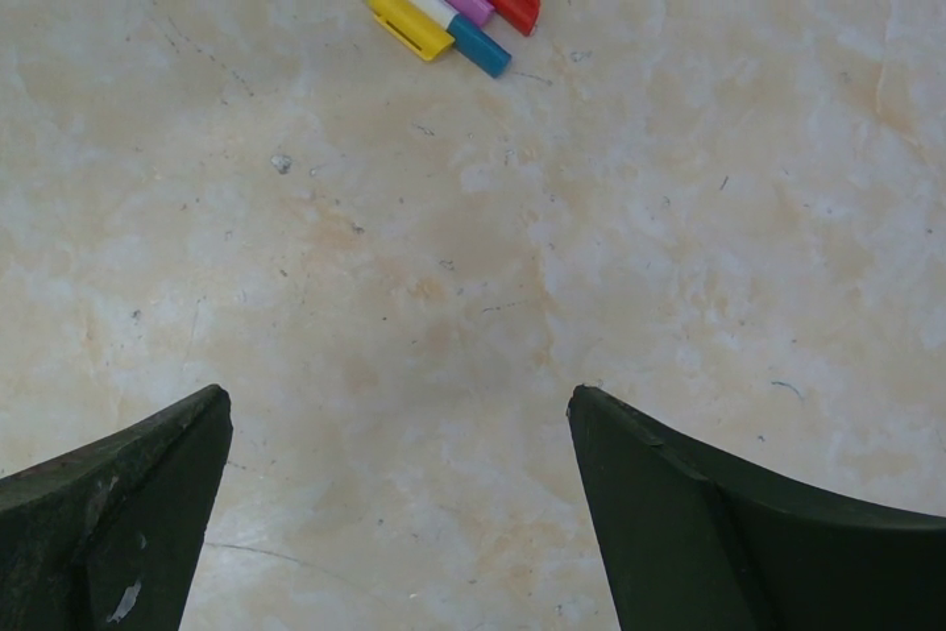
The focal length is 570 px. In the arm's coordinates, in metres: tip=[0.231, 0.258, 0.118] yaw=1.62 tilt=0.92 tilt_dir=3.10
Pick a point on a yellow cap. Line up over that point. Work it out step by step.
Yellow cap: at (405, 25)
Where the gripper would land: (379, 376)
Offset right in the picture ≈ 0.009 m
Offset up in the picture ≈ 0.153 m
Picture right, in the arm's axes = (cos(yaw), sin(yaw)) = (cos(1.62), sin(1.62)) = (-0.049, 0.999)
Picture up, in the arm's axes = (-sin(yaw), cos(yaw)) = (-0.999, -0.049)
Move = offset right × picture right + offset up × picture up = 0.009 × (-0.049, 0.999) + 0.153 × (-0.999, -0.049) = (-0.153, 0.001) m
New position = tip + move = (0.231, 0.258) + (-0.153, 0.001) = (0.078, 0.259) m
Length of the move = √((-0.153)² + 0.001²) = 0.153 m
Lined up before the move (within 0.02 m)? 0.153 ≥ 0.02, so no
